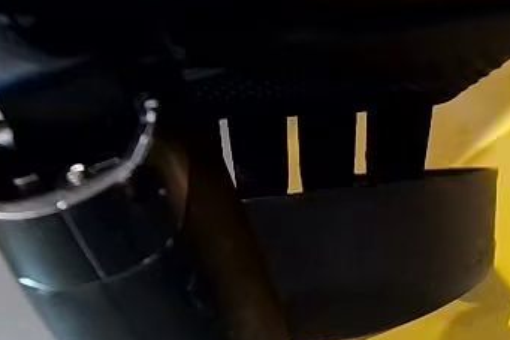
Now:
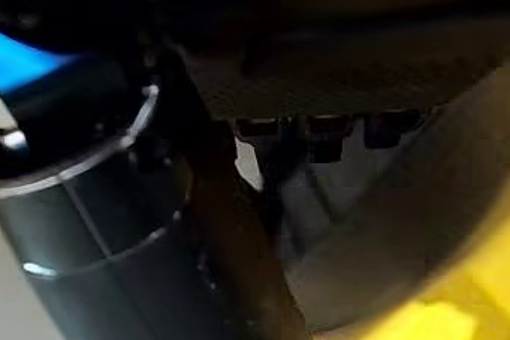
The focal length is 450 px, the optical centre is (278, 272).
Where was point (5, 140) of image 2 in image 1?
on the gripper
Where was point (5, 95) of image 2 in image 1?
on the gripper
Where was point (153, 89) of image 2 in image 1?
on the gripper
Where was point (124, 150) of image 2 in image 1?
on the gripper
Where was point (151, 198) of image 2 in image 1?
on the gripper
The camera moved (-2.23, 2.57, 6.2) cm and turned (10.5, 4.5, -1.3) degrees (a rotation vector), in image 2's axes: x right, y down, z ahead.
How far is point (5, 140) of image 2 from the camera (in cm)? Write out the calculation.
Match in image 1: it moves with the camera, so can't triangulate
Depth ≈ 5.6 cm
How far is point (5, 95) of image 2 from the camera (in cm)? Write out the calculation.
Match in image 1: it moves with the camera, so can't triangulate
Depth ≈ 5.1 cm
